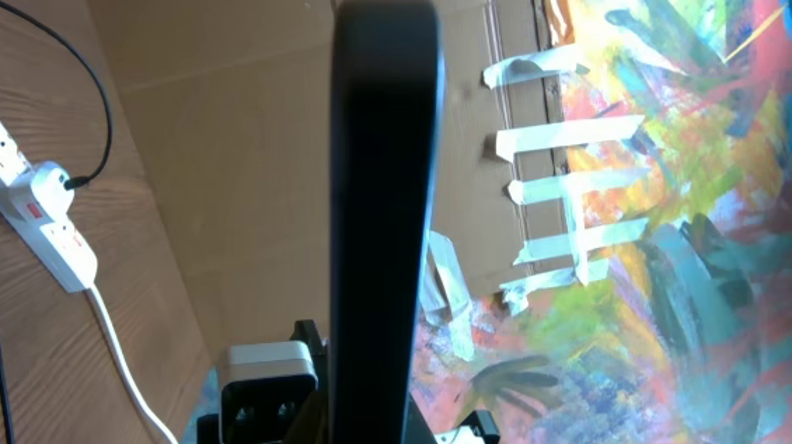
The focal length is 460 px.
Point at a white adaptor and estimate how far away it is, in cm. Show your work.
Position in the image: (21, 186)
Edges: (7, 221), (65, 172)
Span in the image = √((65 − 7)² + (221 − 172)²) = 76 px
Real span ≈ 7.4 cm
Depth = focal length × real span / span in the image = 460 × 7.4 / 76 = 44.8 cm
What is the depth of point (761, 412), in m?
1.170
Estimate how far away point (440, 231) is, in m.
0.985
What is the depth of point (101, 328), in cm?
58.4
